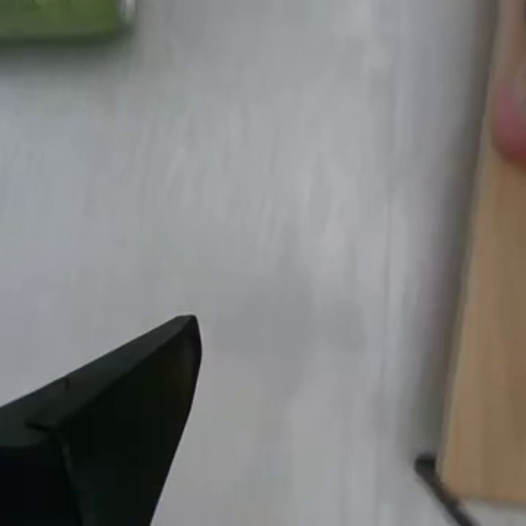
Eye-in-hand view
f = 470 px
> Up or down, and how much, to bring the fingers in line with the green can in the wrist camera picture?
9.0 centimetres up
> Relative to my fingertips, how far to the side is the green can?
15.5 centimetres left
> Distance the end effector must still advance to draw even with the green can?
20.7 centimetres
